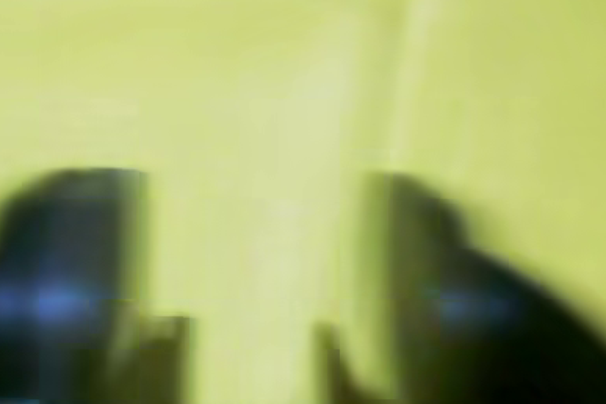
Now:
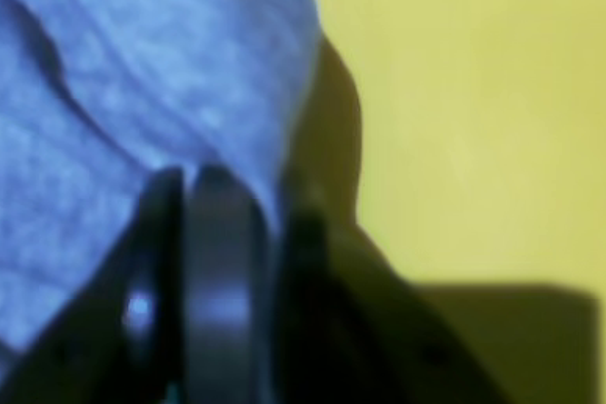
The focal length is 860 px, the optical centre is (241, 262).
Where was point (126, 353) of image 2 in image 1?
on the gripper
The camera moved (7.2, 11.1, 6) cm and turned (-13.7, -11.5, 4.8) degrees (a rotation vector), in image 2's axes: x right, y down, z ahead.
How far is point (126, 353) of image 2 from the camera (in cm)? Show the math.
Same point in image 1: it moves with the camera, so can't triangulate
Estimated depth ≈ 9.0 cm
